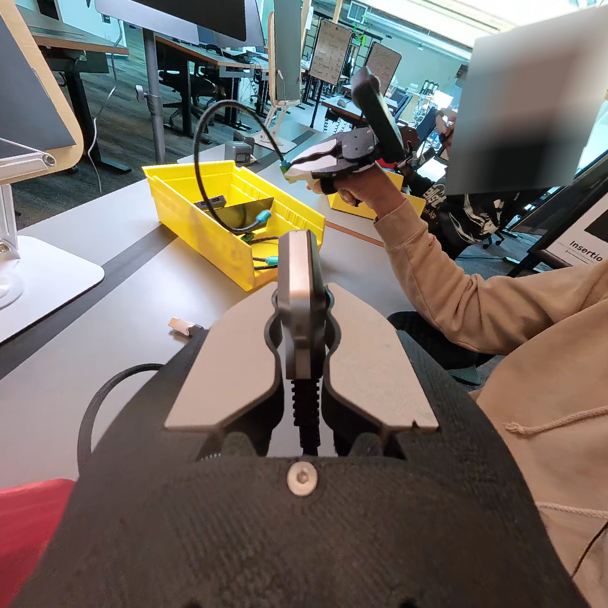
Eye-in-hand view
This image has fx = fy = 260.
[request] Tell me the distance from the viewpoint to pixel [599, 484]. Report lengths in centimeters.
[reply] Estimated at 24.9 cm.
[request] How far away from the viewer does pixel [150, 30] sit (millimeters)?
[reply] Roughly 503 mm from the viewpoint.
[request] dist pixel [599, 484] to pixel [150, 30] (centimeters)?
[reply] roughly 96.3 cm
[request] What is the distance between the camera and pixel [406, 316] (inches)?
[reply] About 19.9 in.
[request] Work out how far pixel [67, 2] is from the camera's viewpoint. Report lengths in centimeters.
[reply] The depth is 348.1 cm.
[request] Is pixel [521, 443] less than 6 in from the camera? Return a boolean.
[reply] false
